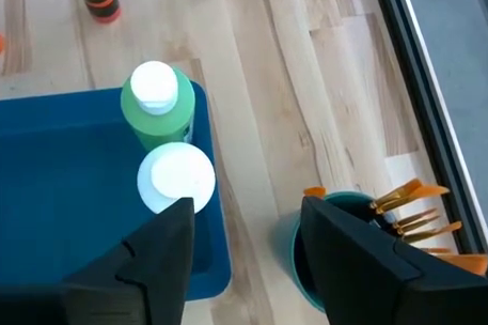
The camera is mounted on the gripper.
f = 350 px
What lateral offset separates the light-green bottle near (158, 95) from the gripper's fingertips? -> 48 millimeters to the left
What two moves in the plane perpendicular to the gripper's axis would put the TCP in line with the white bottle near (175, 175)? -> 37 millimeters to the left, 24 millimeters down
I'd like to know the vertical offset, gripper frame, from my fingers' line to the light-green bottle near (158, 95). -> 17 millimeters up
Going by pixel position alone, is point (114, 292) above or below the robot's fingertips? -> below
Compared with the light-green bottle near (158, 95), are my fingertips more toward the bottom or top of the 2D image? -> bottom
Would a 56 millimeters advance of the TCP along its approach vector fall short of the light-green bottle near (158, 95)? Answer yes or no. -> yes
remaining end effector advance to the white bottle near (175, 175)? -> 84 millimeters
